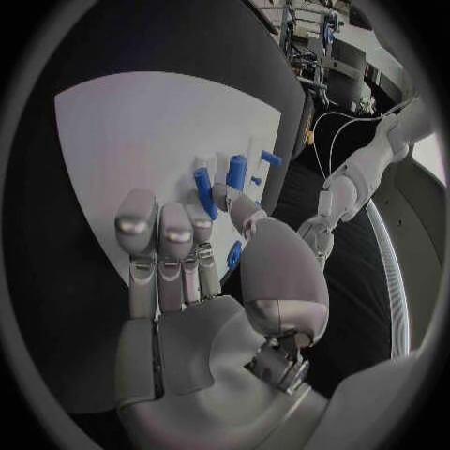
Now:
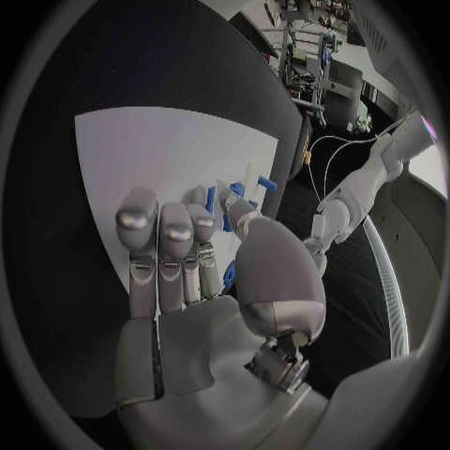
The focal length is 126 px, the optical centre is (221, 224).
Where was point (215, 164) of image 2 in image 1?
[216, 134]
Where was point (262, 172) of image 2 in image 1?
[266, 146]
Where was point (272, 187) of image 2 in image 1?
[276, 162]
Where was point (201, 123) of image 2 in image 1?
[199, 89]
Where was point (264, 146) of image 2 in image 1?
[268, 118]
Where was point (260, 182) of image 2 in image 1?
[263, 157]
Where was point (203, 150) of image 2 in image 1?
[203, 118]
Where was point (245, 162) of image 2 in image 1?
[248, 134]
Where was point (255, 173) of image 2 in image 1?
[258, 147]
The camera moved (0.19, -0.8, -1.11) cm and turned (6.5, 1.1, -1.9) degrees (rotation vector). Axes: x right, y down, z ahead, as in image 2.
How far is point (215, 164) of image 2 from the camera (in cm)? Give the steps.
Same point in image 1: (216, 134)
Lens distortion: too large to triangulate
Depth by eye ≈ 15.6 cm
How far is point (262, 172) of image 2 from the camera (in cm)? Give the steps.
Same point in image 1: (266, 146)
Lens distortion: too large to triangulate
Depth by eye ≈ 28.9 cm
